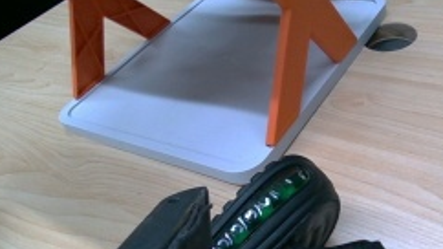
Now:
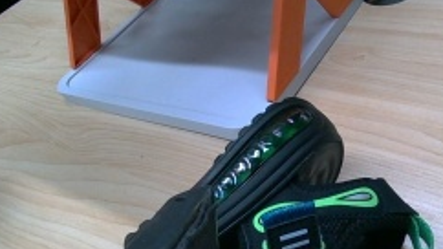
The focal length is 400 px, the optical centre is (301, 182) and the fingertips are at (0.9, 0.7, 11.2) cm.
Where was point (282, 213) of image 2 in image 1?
out of view
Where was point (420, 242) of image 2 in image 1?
out of view
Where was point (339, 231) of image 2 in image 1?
out of view
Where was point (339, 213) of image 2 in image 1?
out of view
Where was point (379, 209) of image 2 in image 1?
out of view
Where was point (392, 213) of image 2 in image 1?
out of view
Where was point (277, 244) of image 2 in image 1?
out of view
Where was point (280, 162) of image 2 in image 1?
[278, 223]
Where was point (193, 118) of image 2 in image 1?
[190, 157]
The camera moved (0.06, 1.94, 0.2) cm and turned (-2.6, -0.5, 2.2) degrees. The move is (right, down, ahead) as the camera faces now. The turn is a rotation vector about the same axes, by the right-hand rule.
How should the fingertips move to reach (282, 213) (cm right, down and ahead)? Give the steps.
Match in image 1: out of view, so can't triangulate
Depth by eye ≈ 13.6 cm
Right of the camera = (x - centre x) * depth / focal length = (282 - 301) * 13.6 / 400 = -0.6 cm
Down from the camera = (y - centre y) * depth / focal length = (213 - 182) * 13.6 / 400 = 1.1 cm
Offset = (right, down, depth) - fingertips = (-0.6, 1.1, 13.6) - (0.9, 0.7, 11.2) = (-1.5, 0.4, 2.4) cm
Between the fingers? no
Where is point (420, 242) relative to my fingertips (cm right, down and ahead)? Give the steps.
Match in image 1: out of view, so can't triangulate
Depth by eye ≈ 18.2 cm
Right of the camera = (x - centre x) * depth / focal length = (420 - 301) * 18.2 / 400 = 5.4 cm
Down from the camera = (y - centre y) * depth / focal length = (242 - 182) * 18.2 / 400 = 2.7 cm
Offset = (right, down, depth) - fingertips = (5.4, 2.7, 18.2) - (0.9, 0.7, 11.2) = (4.5, 2.0, 7.0) cm
Between the fingers? no
